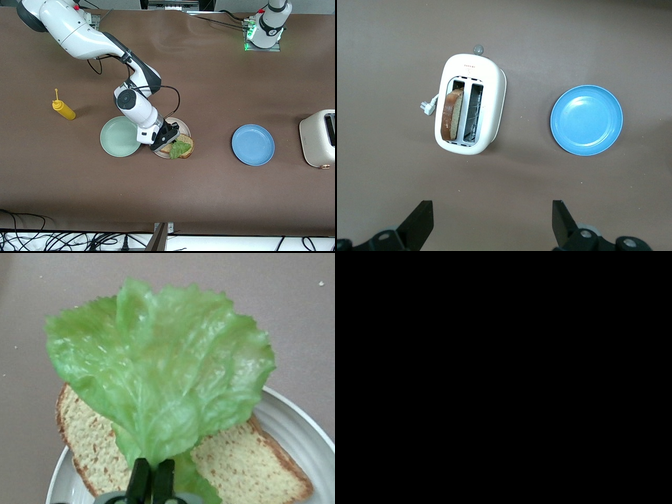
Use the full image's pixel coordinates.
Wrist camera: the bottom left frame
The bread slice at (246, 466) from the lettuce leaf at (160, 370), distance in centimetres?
8.4 centimeters
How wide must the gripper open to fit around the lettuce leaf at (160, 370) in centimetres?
8.1 centimeters
